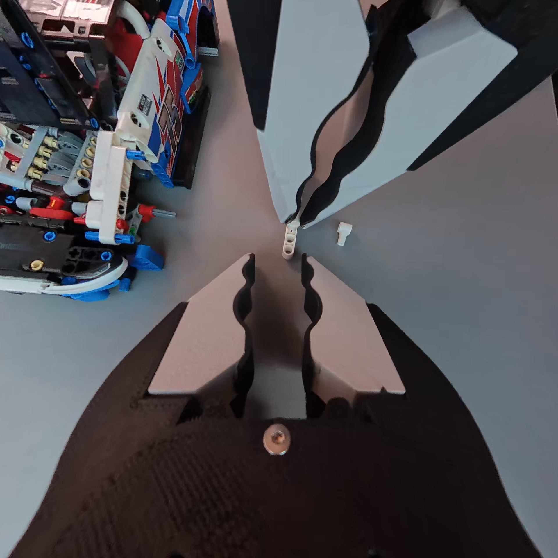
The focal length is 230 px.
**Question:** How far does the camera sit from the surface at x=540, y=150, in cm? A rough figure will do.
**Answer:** 19

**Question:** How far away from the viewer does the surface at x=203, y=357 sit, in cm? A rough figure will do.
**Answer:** 7

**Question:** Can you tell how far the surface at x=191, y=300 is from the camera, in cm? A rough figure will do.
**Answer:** 9

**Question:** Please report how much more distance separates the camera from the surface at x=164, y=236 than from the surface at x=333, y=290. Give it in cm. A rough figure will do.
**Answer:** 6

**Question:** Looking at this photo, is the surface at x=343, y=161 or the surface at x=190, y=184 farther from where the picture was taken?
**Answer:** surface at x=190, y=184

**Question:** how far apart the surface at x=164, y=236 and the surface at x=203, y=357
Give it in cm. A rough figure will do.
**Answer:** 12

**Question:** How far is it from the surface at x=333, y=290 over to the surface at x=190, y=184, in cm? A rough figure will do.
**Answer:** 13

